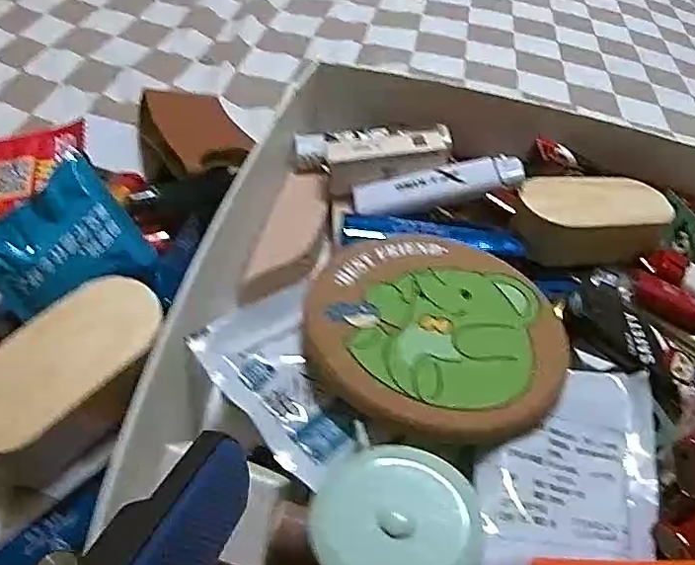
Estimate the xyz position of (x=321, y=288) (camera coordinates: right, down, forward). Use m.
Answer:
(-0.009, 0.002, 0.215)

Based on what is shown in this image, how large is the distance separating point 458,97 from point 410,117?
27 mm

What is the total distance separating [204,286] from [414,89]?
6.28 inches

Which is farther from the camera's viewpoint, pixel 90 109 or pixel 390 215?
pixel 90 109

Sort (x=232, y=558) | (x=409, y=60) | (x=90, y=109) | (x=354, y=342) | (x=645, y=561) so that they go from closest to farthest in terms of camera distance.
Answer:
(x=645, y=561)
(x=232, y=558)
(x=354, y=342)
(x=90, y=109)
(x=409, y=60)

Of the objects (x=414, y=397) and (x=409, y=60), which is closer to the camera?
(x=414, y=397)

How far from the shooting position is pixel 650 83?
0.435 metres

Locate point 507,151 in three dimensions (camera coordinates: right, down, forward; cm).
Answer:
(8.4, -7.0, 30.9)

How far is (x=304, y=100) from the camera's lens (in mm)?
299

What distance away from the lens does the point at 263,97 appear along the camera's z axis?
0.375 m

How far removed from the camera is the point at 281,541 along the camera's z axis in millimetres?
172

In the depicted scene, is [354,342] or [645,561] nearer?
[645,561]

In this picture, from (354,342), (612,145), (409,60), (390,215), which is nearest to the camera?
(354,342)

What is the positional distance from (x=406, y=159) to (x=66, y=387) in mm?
175

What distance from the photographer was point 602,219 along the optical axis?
25.6 centimetres

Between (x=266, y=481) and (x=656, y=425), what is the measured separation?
0.139 metres

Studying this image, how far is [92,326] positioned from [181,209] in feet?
0.268

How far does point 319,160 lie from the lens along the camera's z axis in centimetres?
28.9

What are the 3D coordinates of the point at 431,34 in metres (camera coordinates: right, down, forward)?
(0.061, -0.199, 0.456)

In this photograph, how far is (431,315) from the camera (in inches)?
8.38

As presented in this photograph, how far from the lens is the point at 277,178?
0.921ft

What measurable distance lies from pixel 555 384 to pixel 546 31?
1.303ft

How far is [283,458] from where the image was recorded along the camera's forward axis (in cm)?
18.4
